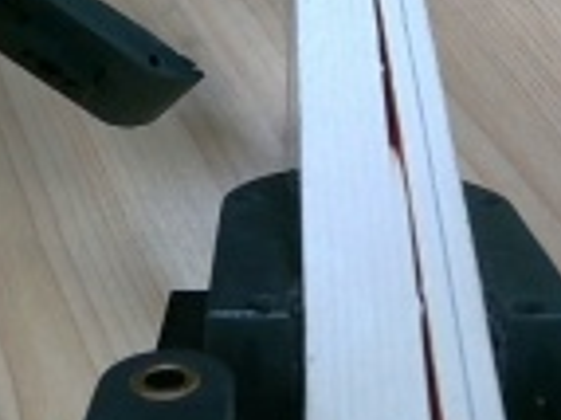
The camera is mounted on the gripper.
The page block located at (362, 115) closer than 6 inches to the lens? yes
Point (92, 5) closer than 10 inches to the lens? yes
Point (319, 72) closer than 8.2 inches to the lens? yes
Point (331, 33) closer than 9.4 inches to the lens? yes
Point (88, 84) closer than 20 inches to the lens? yes
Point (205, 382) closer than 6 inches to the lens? yes
